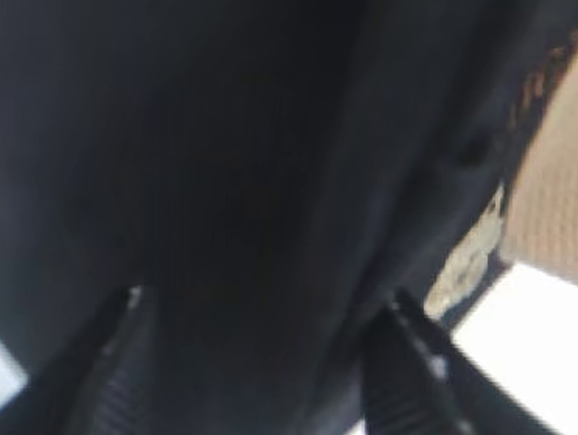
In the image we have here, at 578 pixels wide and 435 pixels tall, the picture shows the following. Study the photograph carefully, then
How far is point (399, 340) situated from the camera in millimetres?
101

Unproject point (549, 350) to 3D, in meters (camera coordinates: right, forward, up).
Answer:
(0.083, 0.259, -0.042)

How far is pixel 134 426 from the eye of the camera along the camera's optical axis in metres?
0.106

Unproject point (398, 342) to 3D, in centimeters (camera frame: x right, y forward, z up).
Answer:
(1.4, 10.1, -1.6)

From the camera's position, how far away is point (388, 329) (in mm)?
105

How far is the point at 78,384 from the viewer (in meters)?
0.089

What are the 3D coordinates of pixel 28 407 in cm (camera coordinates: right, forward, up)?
(-2.8, 8.4, -2.0)

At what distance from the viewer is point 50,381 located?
9.0cm

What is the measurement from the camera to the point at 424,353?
0.319ft

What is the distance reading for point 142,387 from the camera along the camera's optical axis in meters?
0.111

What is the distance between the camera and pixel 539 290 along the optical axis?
0.269m

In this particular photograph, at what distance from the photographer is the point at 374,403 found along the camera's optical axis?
0.112m
